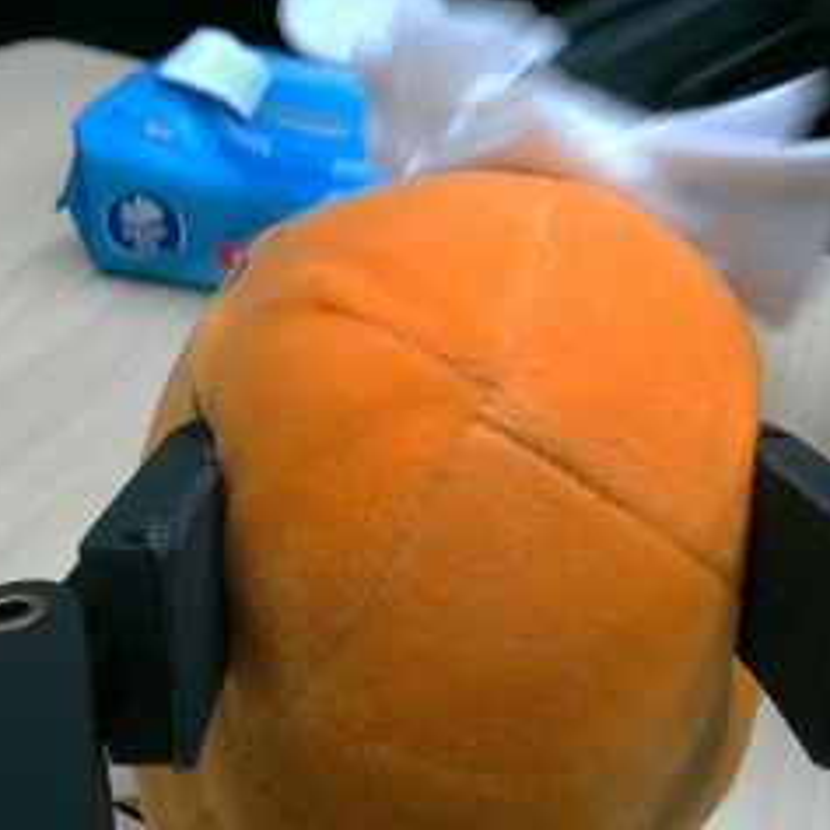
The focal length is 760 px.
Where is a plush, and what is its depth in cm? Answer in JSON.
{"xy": [464, 369], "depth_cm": 7.4}
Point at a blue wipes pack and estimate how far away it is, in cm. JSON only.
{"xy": [222, 145], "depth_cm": 31.6}
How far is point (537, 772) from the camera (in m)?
0.072
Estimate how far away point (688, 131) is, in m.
0.115
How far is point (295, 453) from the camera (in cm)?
7.8
